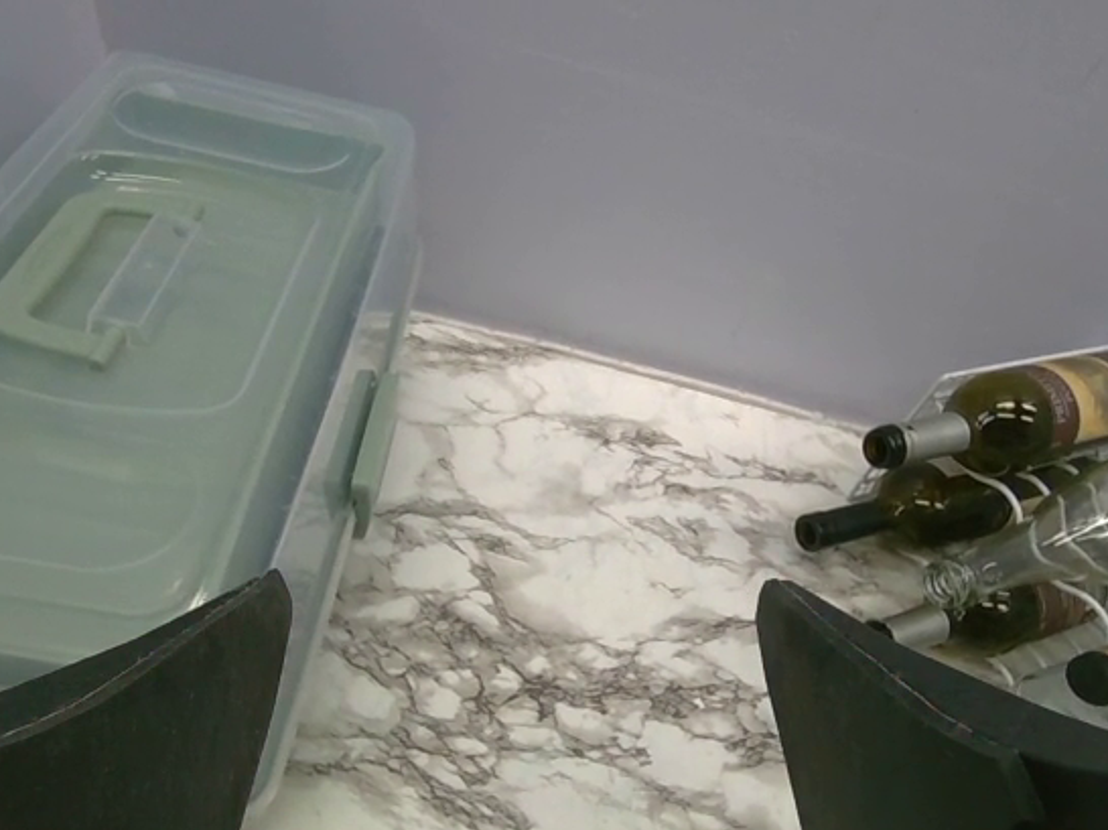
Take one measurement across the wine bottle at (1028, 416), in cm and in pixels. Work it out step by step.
True size: about 6.8 cm
Opposite edges: (1018, 365), (1038, 462)
Size in the image = sqrt((1038 - 1018)^2 + (462 - 365)^2) = 99 px
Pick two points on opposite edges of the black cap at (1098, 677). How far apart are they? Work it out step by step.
True size: about 2.8 cm
Opposite edges: (1098, 652), (1098, 705)
Size in the image = 705 - 652 = 53 px
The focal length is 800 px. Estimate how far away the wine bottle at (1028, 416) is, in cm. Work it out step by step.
Depth = focal length * true size / size in the image = 800 * 6.8 / 99 = 54.9 cm
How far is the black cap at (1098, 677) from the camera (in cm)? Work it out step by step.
Depth = focal length * true size / size in the image = 800 * 2.8 / 53 = 42.3 cm
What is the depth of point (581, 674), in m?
0.530
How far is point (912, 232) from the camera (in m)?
0.603
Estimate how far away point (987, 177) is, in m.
0.564
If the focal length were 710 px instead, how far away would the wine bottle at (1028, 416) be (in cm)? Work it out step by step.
Depth = focal length * true size / size in the image = 710 * 6.8 / 99 = 48.8 cm
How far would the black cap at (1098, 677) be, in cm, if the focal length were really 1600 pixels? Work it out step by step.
Depth = focal length * true size / size in the image = 1600 * 2.8 / 53 = 84.5 cm
